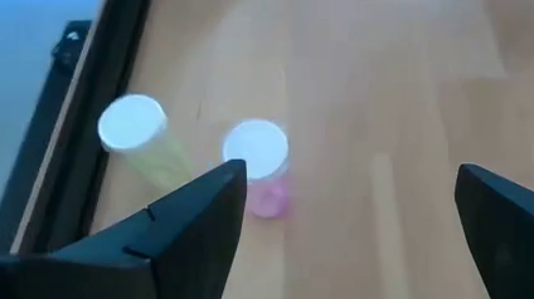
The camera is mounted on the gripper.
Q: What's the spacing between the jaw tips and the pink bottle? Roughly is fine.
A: 7 centimeters
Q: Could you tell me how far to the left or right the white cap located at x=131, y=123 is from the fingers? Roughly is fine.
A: 9 centimeters left
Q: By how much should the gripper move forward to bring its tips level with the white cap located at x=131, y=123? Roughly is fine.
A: 6 centimeters
